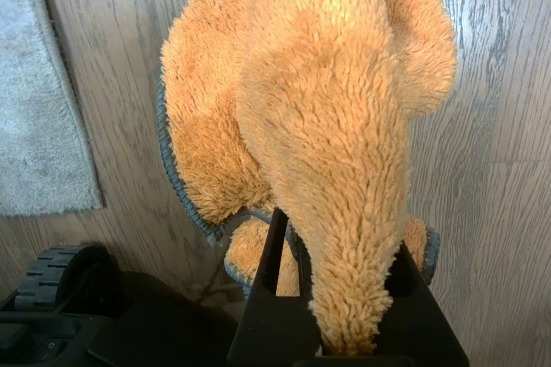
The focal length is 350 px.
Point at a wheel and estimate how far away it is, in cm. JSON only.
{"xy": [54, 273], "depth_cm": 43.4}
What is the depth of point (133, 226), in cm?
51.9
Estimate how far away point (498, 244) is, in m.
0.51
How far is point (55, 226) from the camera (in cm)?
52.4
